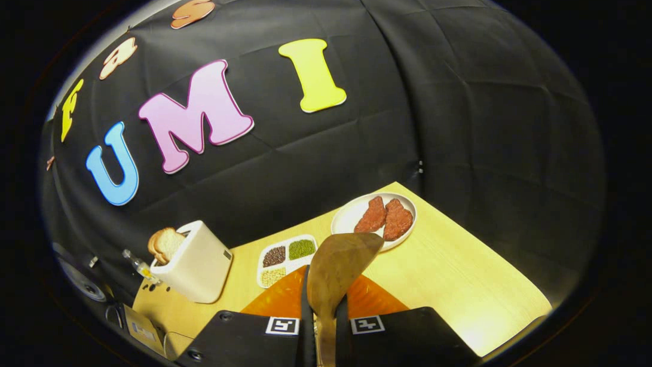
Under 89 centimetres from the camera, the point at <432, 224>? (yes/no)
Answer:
yes
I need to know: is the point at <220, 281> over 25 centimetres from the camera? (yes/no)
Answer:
yes
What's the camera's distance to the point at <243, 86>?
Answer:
~49.0 centimetres
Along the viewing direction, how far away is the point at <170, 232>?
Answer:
~33.5 centimetres
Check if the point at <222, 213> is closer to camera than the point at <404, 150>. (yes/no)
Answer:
yes
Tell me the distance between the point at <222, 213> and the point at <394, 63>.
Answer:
~96.5 centimetres
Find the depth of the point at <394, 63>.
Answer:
~62.9 centimetres
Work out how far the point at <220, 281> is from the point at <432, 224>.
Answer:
~53.8 centimetres
